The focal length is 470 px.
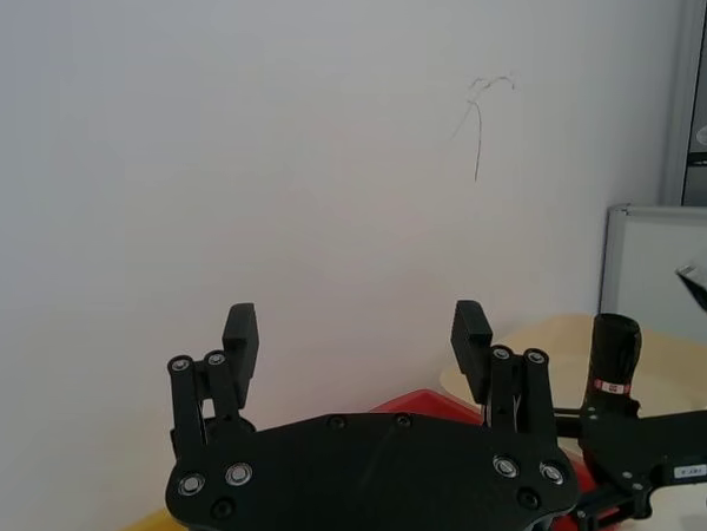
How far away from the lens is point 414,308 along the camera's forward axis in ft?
2.121

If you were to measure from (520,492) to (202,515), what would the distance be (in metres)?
0.066

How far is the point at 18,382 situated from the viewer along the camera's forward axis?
1.222 feet

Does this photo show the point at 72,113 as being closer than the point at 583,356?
Yes

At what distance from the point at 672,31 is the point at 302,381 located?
1.074m

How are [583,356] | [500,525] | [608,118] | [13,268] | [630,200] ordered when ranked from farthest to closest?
[630,200], [608,118], [583,356], [13,268], [500,525]

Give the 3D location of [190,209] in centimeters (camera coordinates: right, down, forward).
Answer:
(-15.4, -5.3, 43.9)

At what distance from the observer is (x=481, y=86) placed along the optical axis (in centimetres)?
66.4

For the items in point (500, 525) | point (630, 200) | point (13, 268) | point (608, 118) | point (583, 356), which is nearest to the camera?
point (500, 525)

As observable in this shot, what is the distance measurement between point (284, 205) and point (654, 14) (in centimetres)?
91.6

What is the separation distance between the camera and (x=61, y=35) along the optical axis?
35.9 centimetres

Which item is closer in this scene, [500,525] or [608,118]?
[500,525]

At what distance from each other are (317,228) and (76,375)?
27.7 cm

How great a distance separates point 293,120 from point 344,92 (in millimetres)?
75

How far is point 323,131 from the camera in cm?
51.7

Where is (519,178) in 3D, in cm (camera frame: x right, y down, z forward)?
(26.6, -13.9, 75.1)

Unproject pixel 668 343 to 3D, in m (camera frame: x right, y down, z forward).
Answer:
(0.455, 0.113, 0.663)

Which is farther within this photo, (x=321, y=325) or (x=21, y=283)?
(x=321, y=325)

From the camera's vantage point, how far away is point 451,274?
68.5cm

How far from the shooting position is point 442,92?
0.619 metres

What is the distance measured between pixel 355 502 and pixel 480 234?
655mm

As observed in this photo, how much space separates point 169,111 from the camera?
415 millimetres

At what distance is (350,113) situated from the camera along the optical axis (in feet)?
1.757
